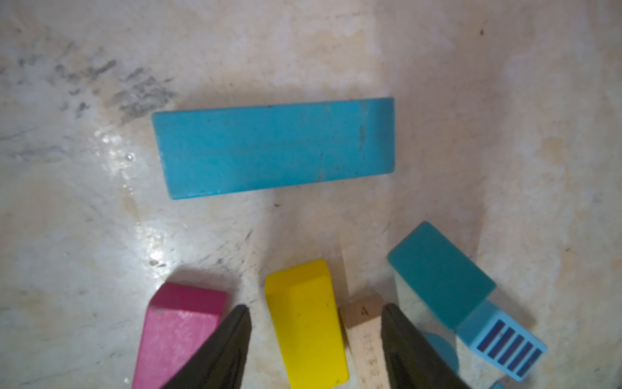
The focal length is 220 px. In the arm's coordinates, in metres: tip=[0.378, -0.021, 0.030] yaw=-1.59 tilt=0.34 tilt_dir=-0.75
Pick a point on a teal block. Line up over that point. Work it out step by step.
Teal block: at (227, 150)
Spot straight below the gripper: (312, 309)
Offset right in the picture ≈ -0.031 m
Offset up in the picture ≈ 0.066 m
Picture right, in the arm's axes = (cos(yaw), sin(yaw)) = (cos(-1.59), sin(-1.59)) = (-0.019, -1.000)
Picture up, in the arm's axes = (-sin(yaw), cos(yaw)) = (1.000, -0.019)
Move = offset right * picture right + offset up * picture up = -0.031 * (-0.019, -1.000) + 0.066 * (1.000, -0.019) = (0.067, 0.030) m
New position = tip + move = (0.378, -0.021) + (0.067, 0.030) = (0.445, 0.009) m
Length of the move = sqrt(0.067^2 + 0.030^2) = 0.073 m
Lined up before moving (within 0.02 m)? 0.073 >= 0.02, so no
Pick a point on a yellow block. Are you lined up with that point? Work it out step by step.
Yellow block: at (299, 288)
Spot straight below the gripper: (312, 309)
Offset right in the picture ≈ -0.006 m
Offset up in the picture ≈ 0.011 m
Picture right, in the arm's axes = (cos(yaw), sin(yaw)) = (cos(-1.59), sin(-1.59)) = (-0.019, -1.000)
Picture up, in the arm's axes = (-sin(yaw), cos(yaw)) = (1.000, -0.019)
Move = offset right * picture right + offset up * picture up = -0.006 * (-0.019, -1.000) + 0.011 * (1.000, -0.019) = (0.011, 0.006) m
New position = tip + move = (0.378, -0.021) + (0.011, 0.006) = (0.389, -0.015) m
Length of the move = sqrt(0.011^2 + 0.006^2) = 0.013 m
Lined up (within 0.02 m)? 0.013 < 0.02, so yes
